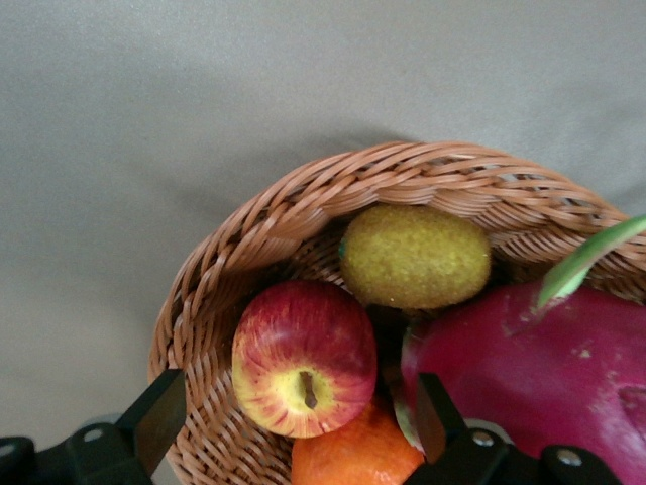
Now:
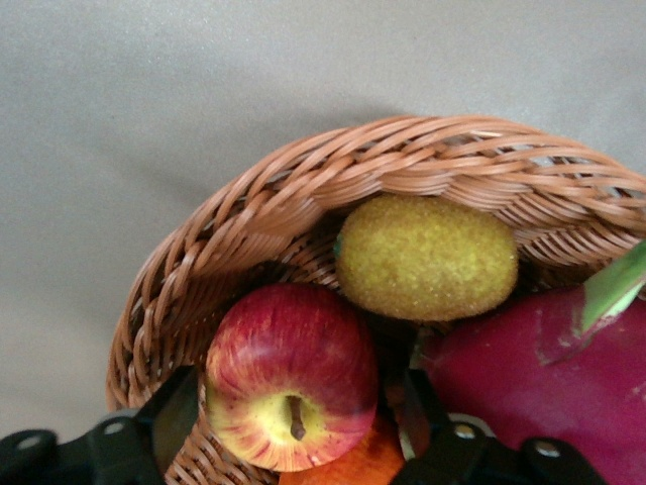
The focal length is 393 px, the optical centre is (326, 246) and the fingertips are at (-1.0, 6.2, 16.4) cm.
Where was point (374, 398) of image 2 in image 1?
[374, 374]
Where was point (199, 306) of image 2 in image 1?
[225, 300]
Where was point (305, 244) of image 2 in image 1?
[312, 246]
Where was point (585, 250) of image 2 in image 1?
[548, 249]
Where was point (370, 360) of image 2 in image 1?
[371, 341]
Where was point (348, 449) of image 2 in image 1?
[353, 417]
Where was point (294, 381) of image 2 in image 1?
[309, 358]
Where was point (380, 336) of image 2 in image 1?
[378, 326]
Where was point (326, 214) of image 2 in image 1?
[331, 221]
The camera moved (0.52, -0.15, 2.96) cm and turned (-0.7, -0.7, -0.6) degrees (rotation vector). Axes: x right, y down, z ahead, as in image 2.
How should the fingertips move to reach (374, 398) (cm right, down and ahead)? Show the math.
In image 1: (374, 374)
Lens distortion: small
Corrected for the turn = (374, 374) rotated by (0.7, 0.7, 0.6) degrees = (377, 369)
Parallax in y = 369 - 398 = -29 px
Pixels from centre = 369 - 246 = 123 px
Depth = (focal length * move down - pixels from centre * move ahead) / parallax = (393 * (-0.15) - 123 * 2.96) / (-29) = (-58.95 - 364.08) / (-29) = -423.03 / (-29) = 14.6 cm
Right of the camera = (x - centre x) * depth / focal length = (374 - 326) * 14.6 / 393 = 1.8 cm
Down from the camera = (y - centre y) * depth / focal length = (398 - 246) * 14.6 / 393 = 5.6 cm
Offset = (right, down, depth) - fingertips = (1.8, 5.6, 14.6) - (-1.0, 6.2, 16.4) = (2.8, -0.6, -1.8) cm
Would the fingertips close on that exact spot? maybe
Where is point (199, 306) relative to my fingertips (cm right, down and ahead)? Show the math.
In image 1: (225, 300)
Lens distortion: small
Corrected for the turn = (225, 300) rotated by (0.7, 0.7, 0.6) degrees = (230, 294)
Parallax in x = 230 - 199 = 31 px
Pixels from centre = 230 - 326 = -96 px
Depth = (focal length * move right - pixels from centre * move ahead) / parallax = (393 * 0.52 - (-96) * 2.96) / 31 = (204.36 - (-284.16)) / 31 = 488.52 / 31 = 15.8 cm
Right of the camera = (x - centre x) * depth / focal length = (199 - 326) * 15.8 / 393 = -5.1 cm
Down from the camera = (y - centre y) * depth / focal length = (306 - 246) * 15.8 / 393 = 2.4 cm
Offset = (right, down, depth) - fingertips = (-5.1, 2.4, 15.8) - (-1.0, 6.2, 16.4) = (-4.1, -3.8, -0.6) cm
Would the fingertips close on that exact spot? no
